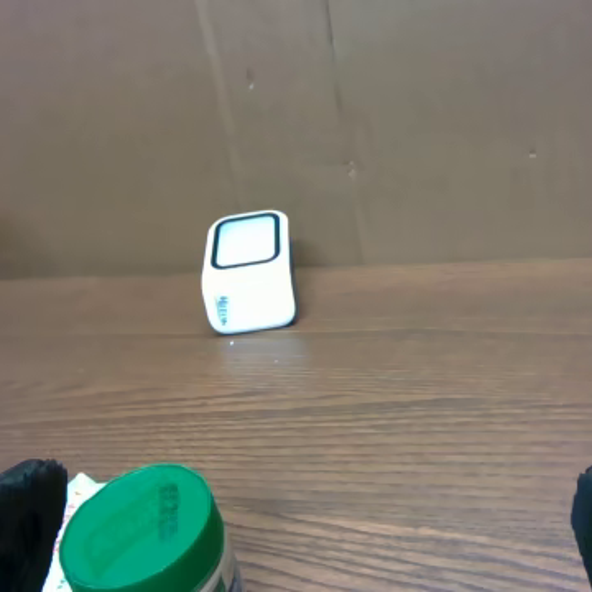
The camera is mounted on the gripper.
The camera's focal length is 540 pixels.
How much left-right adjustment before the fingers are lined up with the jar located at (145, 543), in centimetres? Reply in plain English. The lateral shift required before the jaws line up with the jar located at (145, 543) is 7.2 cm to the left.
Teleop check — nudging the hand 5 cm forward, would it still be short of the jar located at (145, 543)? yes
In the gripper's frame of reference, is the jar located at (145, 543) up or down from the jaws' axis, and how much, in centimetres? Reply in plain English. The TCP, moving up or down in the tool frame to center on the jar located at (145, 543), needs to go 11.3 cm down.
